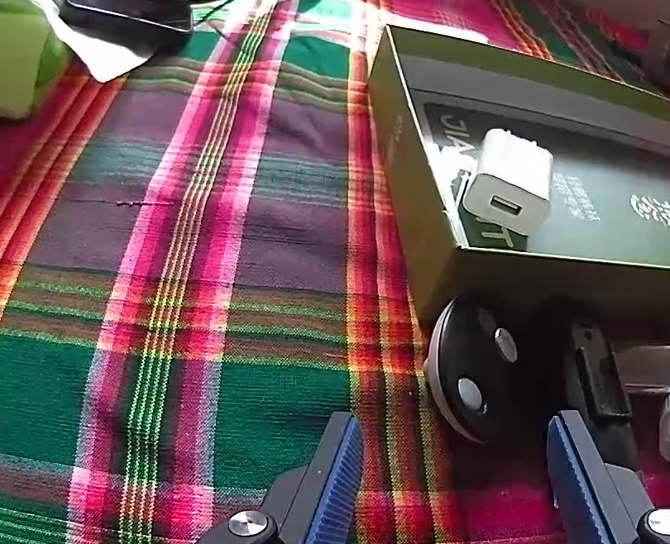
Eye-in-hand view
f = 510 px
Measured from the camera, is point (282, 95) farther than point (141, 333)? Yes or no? yes
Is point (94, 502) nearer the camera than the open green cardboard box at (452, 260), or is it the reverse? point (94, 502)
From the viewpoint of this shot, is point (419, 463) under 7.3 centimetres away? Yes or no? no
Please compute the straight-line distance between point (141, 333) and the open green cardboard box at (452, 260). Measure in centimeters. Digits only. 9
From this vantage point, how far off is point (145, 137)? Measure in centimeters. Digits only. 20
